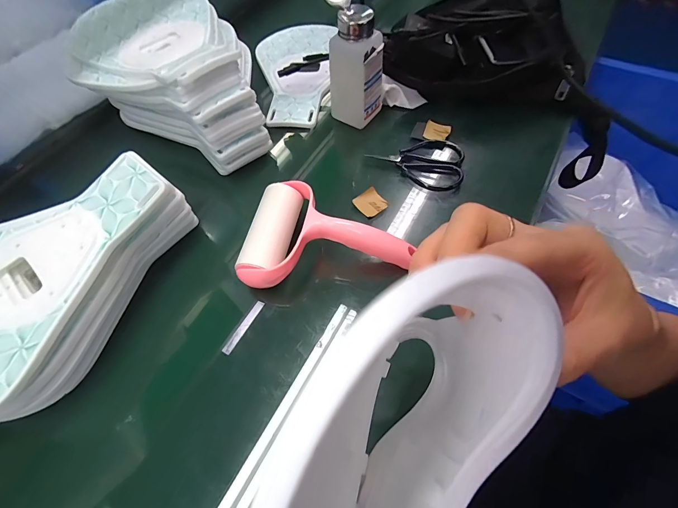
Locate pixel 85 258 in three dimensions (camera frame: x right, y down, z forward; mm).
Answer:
(-214, 4, 279)

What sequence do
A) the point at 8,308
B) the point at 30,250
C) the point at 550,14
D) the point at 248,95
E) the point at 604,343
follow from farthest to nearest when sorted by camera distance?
the point at 550,14 → the point at 248,95 → the point at 30,250 → the point at 8,308 → the point at 604,343

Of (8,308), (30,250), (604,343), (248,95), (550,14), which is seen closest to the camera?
(604,343)

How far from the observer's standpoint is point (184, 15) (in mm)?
419

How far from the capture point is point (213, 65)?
31.9cm

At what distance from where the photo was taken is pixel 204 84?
0.332 meters

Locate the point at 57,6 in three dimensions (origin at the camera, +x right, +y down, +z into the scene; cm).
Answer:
(-51.6, -45.3, 60.4)

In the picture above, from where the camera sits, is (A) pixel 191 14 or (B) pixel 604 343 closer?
(B) pixel 604 343

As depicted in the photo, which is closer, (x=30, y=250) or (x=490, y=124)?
(x=30, y=250)

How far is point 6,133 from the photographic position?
1.535 ft

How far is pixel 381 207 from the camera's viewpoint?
38.2 cm

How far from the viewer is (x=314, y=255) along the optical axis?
1.187 ft

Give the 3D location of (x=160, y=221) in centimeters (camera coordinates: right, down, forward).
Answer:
(-17.8, -3.3, 32.9)

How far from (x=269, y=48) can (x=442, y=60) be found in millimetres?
291

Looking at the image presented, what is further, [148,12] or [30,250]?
[148,12]

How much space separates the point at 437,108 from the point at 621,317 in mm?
405

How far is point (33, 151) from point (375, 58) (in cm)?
49.6

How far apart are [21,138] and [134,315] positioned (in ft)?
1.063

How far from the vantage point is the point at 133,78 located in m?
0.367

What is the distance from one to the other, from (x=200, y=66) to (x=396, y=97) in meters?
0.259

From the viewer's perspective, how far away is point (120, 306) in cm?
32.5

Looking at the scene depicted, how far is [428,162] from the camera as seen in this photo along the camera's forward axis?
41.0cm

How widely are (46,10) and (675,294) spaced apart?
3.769ft
